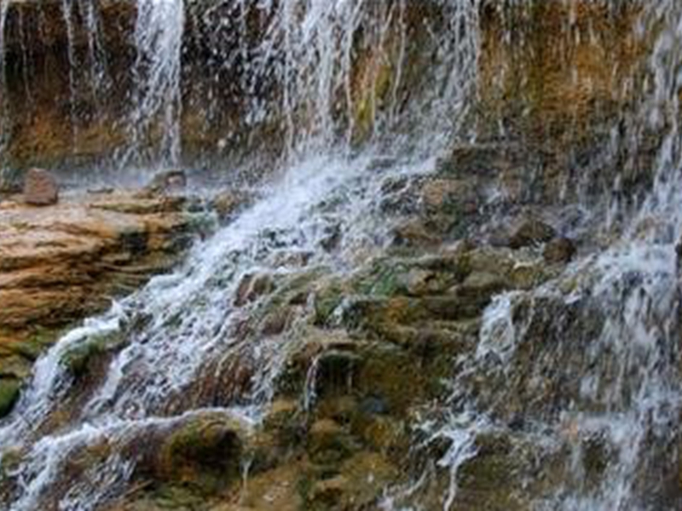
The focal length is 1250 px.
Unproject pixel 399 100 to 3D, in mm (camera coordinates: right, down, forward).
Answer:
(533, -1413, 11373)

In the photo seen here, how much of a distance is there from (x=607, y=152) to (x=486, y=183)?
0.98 meters

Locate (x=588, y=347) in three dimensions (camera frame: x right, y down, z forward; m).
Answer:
(1.41, 0.52, 7.11)

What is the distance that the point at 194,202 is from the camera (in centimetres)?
1074

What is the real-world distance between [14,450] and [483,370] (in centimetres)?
299

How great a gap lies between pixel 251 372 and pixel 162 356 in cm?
96

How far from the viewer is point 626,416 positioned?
6654 mm

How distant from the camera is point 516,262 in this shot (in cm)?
800

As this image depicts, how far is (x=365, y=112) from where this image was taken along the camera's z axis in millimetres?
11538

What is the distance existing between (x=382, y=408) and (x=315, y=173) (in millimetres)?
4718

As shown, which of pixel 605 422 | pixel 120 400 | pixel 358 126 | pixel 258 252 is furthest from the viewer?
pixel 358 126

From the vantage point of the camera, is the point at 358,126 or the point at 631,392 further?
the point at 358,126

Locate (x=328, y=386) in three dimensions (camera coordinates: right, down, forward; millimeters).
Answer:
(-72, 759, 7223)

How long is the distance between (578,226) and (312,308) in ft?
7.64

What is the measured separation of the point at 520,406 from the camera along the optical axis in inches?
271

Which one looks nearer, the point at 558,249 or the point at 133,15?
the point at 558,249

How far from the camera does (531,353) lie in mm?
7171

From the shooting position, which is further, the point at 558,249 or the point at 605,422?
the point at 558,249

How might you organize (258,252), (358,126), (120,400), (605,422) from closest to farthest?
(605,422)
(120,400)
(258,252)
(358,126)

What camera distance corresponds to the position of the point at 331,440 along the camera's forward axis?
22.7 ft

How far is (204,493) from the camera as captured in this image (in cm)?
690

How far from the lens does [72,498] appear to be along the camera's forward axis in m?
7.19

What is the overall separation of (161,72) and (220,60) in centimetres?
69
